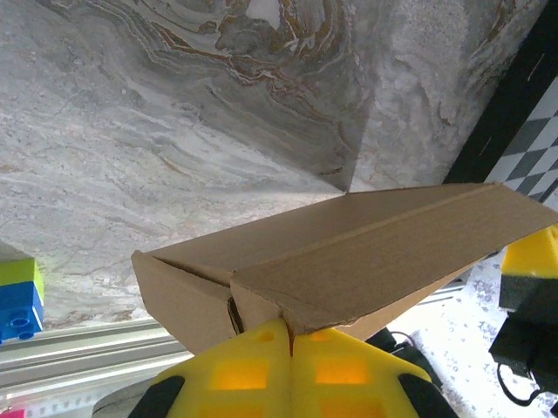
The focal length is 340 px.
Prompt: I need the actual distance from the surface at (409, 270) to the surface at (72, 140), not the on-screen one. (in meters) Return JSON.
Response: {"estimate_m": 0.19}

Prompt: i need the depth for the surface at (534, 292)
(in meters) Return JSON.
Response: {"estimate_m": 0.21}

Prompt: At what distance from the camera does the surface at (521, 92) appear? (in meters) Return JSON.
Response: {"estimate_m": 0.30}

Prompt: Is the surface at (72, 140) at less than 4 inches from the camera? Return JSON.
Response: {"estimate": false}

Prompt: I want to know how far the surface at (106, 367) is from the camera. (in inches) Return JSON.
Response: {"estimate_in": 14}

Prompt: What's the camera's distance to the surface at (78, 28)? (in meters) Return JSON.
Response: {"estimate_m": 0.16}

